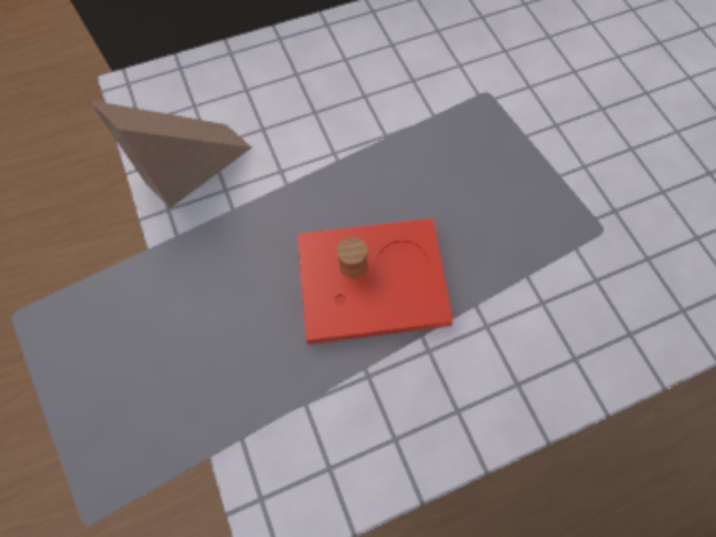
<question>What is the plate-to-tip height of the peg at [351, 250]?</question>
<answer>31 millimeters</answer>
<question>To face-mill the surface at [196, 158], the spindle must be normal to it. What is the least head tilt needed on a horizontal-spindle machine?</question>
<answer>0 degrees</answer>
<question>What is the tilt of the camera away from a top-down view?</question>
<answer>26 degrees</answer>
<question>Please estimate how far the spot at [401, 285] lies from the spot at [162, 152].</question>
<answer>244 millimeters</answer>
